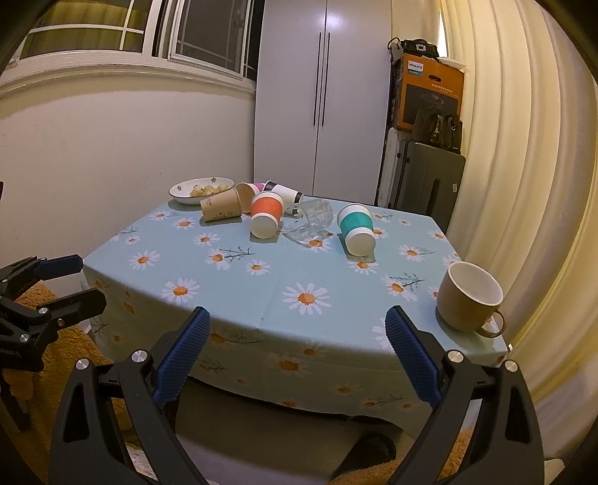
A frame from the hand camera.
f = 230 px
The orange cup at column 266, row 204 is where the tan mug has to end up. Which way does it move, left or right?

Left

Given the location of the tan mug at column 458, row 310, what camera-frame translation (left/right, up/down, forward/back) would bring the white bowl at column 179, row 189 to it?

Right by 23.0 inches; down by 10.6 inches; back by 16.2 inches

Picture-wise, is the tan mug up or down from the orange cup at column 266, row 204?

Down

